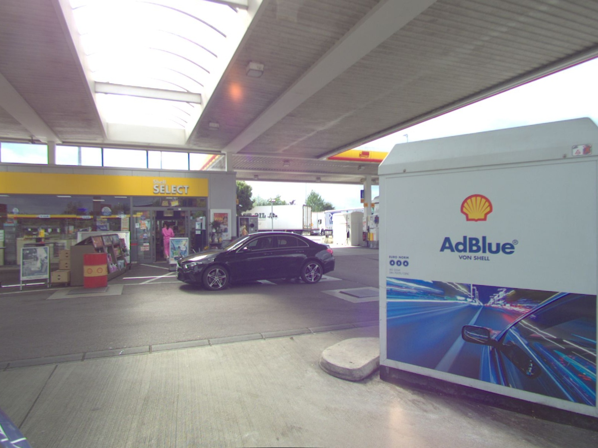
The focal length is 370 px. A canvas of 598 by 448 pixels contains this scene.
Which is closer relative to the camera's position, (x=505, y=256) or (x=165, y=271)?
(x=505, y=256)

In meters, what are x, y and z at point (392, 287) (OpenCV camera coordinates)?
(2.38, 1.59, 9.65)

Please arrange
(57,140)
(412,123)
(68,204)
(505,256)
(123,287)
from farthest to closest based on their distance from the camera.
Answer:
(68,204) → (57,140) → (123,287) → (412,123) → (505,256)

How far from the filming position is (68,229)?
21375 mm

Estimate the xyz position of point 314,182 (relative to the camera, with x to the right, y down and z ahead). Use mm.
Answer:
(1252, -3246, 30199)

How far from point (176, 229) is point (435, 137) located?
697 inches

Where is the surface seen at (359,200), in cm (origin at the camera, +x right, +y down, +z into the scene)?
(423, -161, 2623)

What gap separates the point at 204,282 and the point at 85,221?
16304mm

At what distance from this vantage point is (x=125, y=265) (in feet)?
42.4

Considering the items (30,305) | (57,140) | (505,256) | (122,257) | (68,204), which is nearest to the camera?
(505,256)

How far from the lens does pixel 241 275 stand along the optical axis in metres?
9.66

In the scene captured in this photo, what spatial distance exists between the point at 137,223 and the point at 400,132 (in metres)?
14.9

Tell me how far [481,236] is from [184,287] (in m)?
8.57

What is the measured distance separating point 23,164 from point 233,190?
27.3 ft

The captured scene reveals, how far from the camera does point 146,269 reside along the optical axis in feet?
46.0

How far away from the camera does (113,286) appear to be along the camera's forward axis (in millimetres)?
10151

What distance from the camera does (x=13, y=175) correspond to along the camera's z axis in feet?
45.2

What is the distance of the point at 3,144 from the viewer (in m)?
14.1

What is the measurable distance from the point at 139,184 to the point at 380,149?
12781 mm

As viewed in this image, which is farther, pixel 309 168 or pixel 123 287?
pixel 309 168

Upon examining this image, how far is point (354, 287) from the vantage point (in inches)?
394

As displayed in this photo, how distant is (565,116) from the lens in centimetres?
296
